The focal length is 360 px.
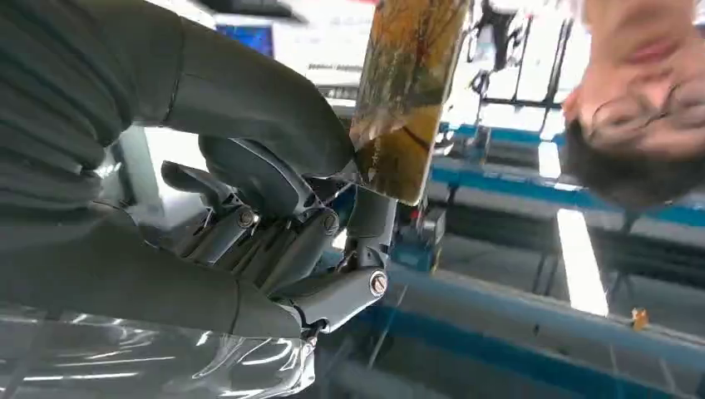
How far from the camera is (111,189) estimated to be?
337.2 cm

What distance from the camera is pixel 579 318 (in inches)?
83.18

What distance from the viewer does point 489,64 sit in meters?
3.812

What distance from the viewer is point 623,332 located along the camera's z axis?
2.035 metres
